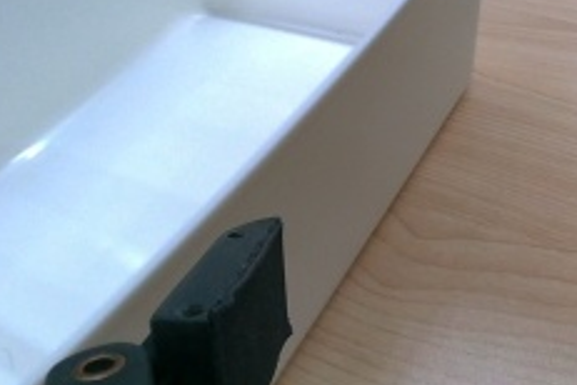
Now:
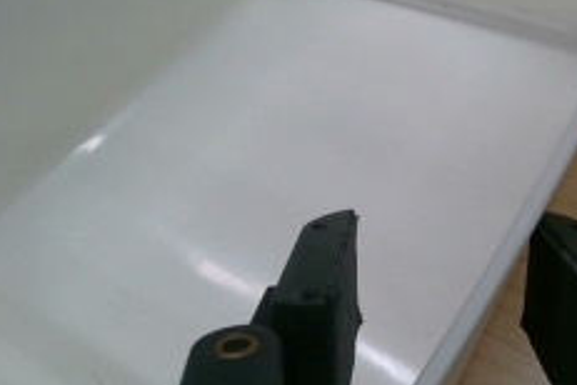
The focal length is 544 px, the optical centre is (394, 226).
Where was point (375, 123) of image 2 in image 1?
[224, 111]
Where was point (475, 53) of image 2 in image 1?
[316, 54]
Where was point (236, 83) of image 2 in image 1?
[116, 86]
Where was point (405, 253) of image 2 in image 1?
hidden
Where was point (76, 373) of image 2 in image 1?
out of view
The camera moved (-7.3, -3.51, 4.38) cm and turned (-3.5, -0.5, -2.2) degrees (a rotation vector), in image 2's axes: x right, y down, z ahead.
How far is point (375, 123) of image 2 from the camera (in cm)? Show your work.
Match in image 1: (224, 111)
Lens distortion: small
With the camera's turn undone = (224, 111) rotated by (3.5, 0.5, 2.2) degrees = (232, 70)
Disparity in x = 232 − 375 = -143 px
Pixels from centre = 232 − 394 = -162 px
Depth = (focal length × move right − pixels from centre × move ahead) / disparity = (544 × (-7.3) − (-162) × 4.38) / (-143) = (-3971.2 − (-709.56)) / (-143) = -3261.64 / (-143) = 22.8 cm
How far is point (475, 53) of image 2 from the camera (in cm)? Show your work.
Match in image 1: (316, 54)
Lens distortion: small
With the camera's turn undone = (316, 54) rotated by (3.5, 0.5, 2.2) degrees = (327, 14)
Disparity in x = 327 − 475 = -148 px
Pixels from centre = 327 − 394 = -67 px
Depth = (focal length × move right − pixels from centre × move ahead) / disparity = (544 × (-7.3) − (-67) × 4.38) / (-148) = (-3971.2 − (-293.46)) / (-148) = -3677.74 / (-148) = 24.8 cm
